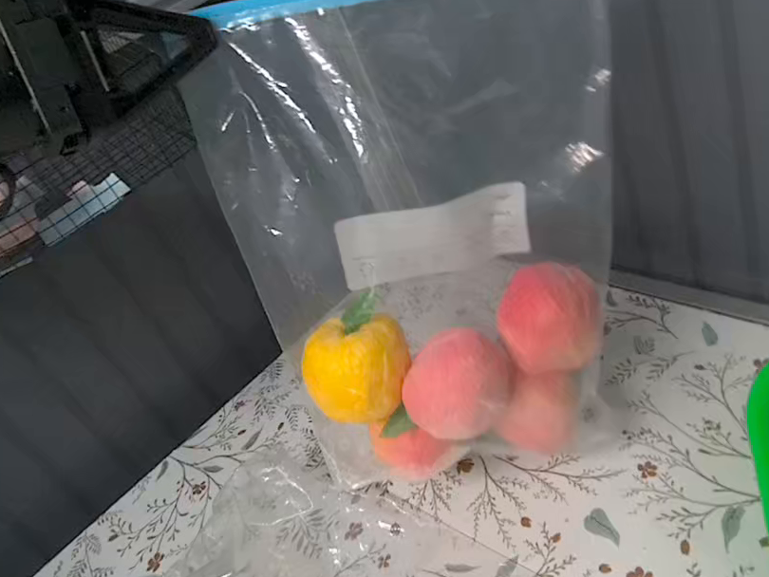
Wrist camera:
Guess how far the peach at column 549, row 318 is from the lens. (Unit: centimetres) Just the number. 39.7
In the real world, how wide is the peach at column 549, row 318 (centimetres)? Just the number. 6.4
